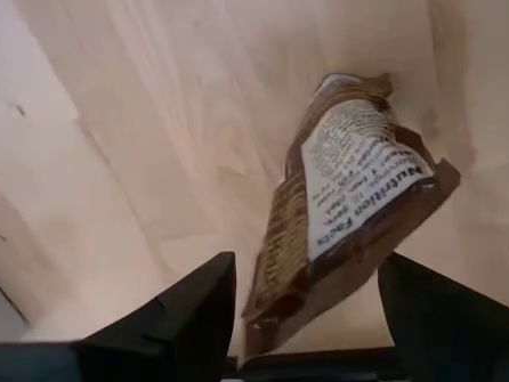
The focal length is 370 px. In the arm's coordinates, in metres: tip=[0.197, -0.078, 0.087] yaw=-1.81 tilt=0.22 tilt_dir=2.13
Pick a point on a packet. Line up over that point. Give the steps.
Packet: at (365, 186)
Spot straight below the gripper: (305, 273)
Gap right in the image ≈ 0.014 m
Gap up in the image ≈ 0.030 m
Image right, in the arm's axes = (cos(yaw), sin(yaw)) = (cos(-1.81), sin(-1.81)) = (-0.237, -0.972)
Image up, in the arm's axes = (-sin(yaw), cos(yaw)) = (0.972, -0.237)
Move = gap right × image right + gap up × image up = 0.014 × (-0.237, -0.972) + 0.030 × (0.972, -0.237) = (0.026, -0.021) m
New position = tip + move = (0.197, -0.078) + (0.026, -0.021) = (0.223, -0.099) m
Distance to move = √(0.026² + (-0.021)²) = 0.033 m
Already lined up (within 0.02 m)? 0.033 ≥ 0.02, so no
